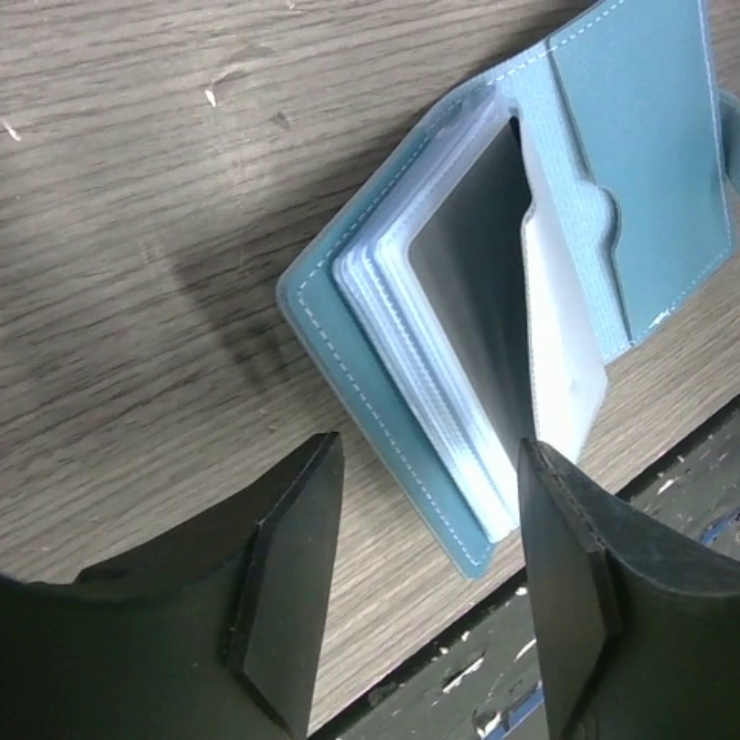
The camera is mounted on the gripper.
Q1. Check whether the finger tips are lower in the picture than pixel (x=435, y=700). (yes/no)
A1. No.

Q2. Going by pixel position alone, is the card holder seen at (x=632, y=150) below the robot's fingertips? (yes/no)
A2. No.

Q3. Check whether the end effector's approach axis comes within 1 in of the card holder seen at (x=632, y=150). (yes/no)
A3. No.

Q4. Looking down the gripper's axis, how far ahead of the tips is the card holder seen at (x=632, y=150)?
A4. 0.088 m.

